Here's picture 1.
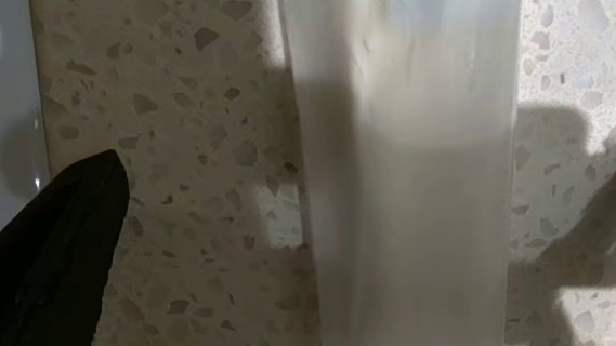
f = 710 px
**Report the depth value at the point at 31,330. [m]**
0.086 m

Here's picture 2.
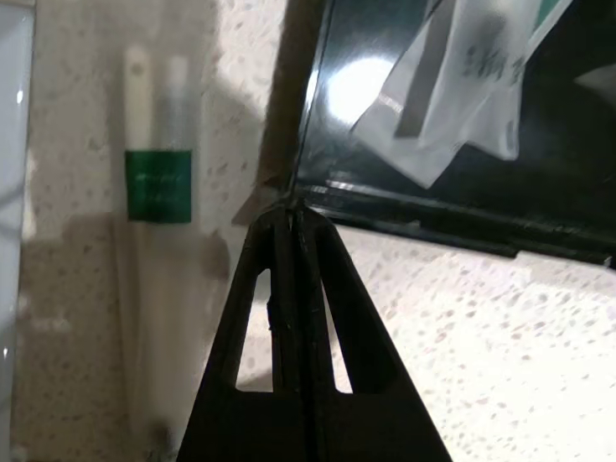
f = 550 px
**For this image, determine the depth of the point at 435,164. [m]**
0.221 m

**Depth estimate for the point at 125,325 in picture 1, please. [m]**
0.146 m

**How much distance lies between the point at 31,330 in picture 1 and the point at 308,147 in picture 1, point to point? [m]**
0.056 m

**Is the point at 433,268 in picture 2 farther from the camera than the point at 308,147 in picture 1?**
yep

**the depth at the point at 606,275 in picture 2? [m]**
0.250 m

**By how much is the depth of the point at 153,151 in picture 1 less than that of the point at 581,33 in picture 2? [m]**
0.088 m

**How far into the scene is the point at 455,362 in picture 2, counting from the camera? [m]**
0.252 m

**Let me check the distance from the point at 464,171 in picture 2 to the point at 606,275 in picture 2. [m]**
0.084 m

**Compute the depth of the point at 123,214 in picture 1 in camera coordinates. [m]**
0.125 m

